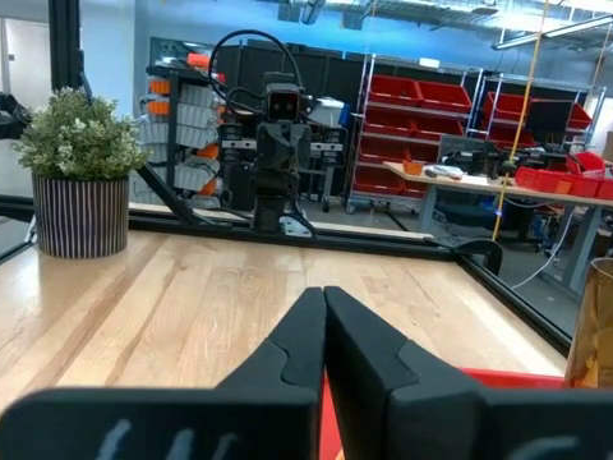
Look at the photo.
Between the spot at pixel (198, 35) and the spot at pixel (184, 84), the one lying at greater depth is the spot at pixel (198, 35).
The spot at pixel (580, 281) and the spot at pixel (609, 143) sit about 1.13m from each other.
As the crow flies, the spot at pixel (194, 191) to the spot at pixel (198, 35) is 3.01m.
